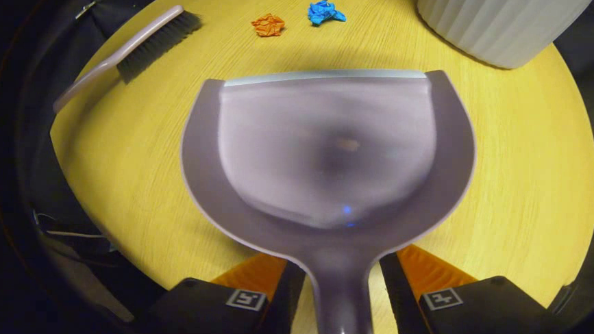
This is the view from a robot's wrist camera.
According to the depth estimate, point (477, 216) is 12.8 cm from the camera.
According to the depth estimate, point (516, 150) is 13.0 cm from the camera.
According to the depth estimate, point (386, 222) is 14.0 cm from the camera.
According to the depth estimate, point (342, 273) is 10.5 cm from the camera.
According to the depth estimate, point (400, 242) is 10.8 cm from the camera.
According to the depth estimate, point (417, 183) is 14.5 cm from the camera.
